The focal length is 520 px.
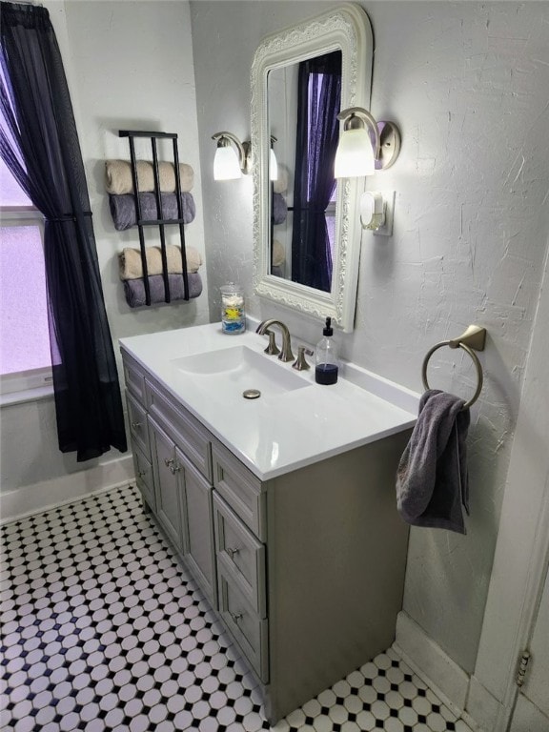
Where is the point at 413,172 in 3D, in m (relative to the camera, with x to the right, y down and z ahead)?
(0.35, -0.48, 1.29)

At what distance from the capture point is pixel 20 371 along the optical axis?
221cm

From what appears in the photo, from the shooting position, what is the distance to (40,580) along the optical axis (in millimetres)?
1953

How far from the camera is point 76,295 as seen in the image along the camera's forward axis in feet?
6.82

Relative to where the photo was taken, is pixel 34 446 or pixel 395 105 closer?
pixel 395 105

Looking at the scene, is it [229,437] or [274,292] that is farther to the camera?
[274,292]

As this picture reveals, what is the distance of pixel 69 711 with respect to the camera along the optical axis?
1.48 m

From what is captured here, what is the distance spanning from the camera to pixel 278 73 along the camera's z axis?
168cm

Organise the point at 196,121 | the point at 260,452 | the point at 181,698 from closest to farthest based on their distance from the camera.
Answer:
the point at 260,452, the point at 181,698, the point at 196,121

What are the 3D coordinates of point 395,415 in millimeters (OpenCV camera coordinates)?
(332, 135, 1421)

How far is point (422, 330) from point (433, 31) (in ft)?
2.27

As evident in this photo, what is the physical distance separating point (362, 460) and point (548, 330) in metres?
0.54

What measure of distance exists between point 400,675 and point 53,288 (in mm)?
1832

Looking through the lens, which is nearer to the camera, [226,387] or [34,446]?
[226,387]

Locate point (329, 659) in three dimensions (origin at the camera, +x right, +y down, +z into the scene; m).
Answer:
(0.16, 0.85, 1.50)

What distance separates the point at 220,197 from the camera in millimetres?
2189

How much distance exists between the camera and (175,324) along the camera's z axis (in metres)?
2.44

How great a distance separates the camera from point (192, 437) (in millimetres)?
1555

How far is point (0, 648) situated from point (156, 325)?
53.8 inches

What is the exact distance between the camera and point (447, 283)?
1259 millimetres

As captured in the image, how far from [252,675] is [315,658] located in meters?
0.24

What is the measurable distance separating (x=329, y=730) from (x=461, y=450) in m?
0.89

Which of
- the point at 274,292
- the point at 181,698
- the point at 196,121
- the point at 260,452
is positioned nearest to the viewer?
the point at 260,452
